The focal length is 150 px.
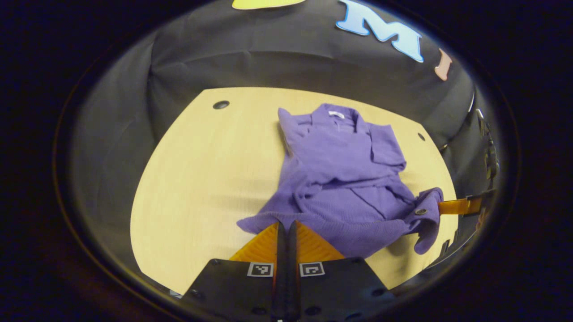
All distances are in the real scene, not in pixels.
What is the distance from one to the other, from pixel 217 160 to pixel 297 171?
196mm

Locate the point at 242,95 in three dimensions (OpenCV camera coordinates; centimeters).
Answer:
(-17.5, -32.3, 50.5)

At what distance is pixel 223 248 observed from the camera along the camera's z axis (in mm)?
205

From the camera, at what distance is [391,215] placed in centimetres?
24.5

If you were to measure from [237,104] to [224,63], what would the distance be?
250mm

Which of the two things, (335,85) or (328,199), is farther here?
(335,85)

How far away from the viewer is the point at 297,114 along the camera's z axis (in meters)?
0.449

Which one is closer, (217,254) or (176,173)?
(217,254)

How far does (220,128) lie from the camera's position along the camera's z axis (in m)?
0.384

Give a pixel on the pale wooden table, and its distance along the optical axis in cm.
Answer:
(201, 170), 29.7 cm

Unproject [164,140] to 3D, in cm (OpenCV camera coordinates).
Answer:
(-39.8, -8.8, 33.8)

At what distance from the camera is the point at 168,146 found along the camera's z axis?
0.328m

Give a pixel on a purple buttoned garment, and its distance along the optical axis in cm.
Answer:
[344, 179], 26.5 cm

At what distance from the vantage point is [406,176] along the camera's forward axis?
0.328 metres

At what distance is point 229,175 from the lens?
297mm

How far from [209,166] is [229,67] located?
48.9 centimetres

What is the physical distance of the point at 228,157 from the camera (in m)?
0.326

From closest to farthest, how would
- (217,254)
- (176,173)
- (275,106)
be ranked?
1. (217,254)
2. (176,173)
3. (275,106)

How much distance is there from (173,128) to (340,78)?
67.3 centimetres
